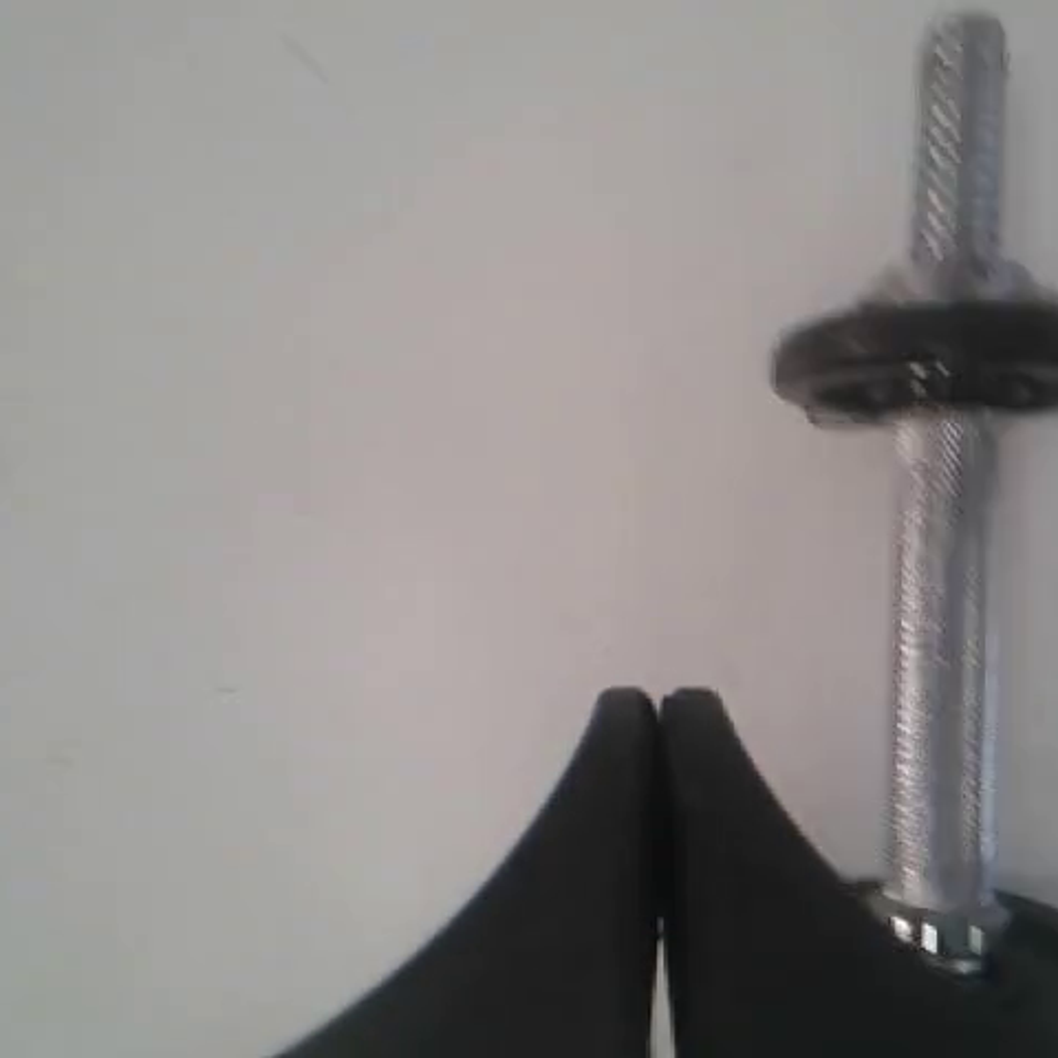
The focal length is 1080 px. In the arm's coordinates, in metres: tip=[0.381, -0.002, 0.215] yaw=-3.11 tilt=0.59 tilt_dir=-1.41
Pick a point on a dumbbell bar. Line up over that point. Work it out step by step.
Dumbbell bar: pixel (944, 640)
Going straight down, the gripper lands at: (707, 747)
Error right in the picture ≈ 0.063 m
Error up in the picture ≈ 0.027 m
Picture right, in the arm's axes = (cos(yaw), sin(yaw)) = (cos(-3.11), sin(-3.11)) = (-1.000, -0.032)
Picture up, in the arm's axes = (-sin(yaw), cos(yaw)) = (0.032, -1.000)
Move = error right * picture right + error up * picture up = 0.063 * (-1.000, -0.032) + 0.027 * (0.032, -1.000) = (-0.062, -0.029) m
Goal = tip + move = (0.381, -0.002) + (-0.062, -0.029) = (0.319, -0.031) m
Length of the move = sqrt((-0.062)^2 + (-0.029)^2) = 0.068 m
Lined up before moving (within 0.02 m)? 0.068 >= 0.02, so no
